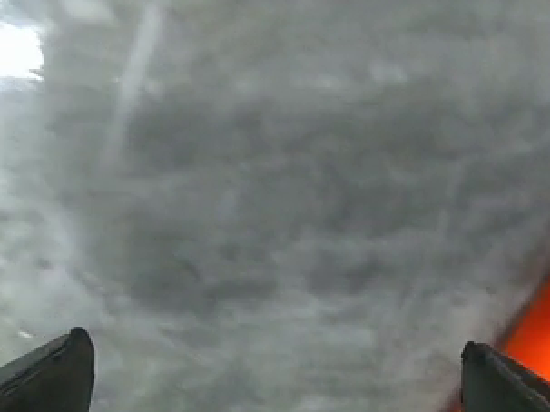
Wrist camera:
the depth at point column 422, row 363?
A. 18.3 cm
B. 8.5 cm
A
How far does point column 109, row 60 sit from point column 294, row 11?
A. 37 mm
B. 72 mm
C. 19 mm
A
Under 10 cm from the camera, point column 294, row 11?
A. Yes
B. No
B
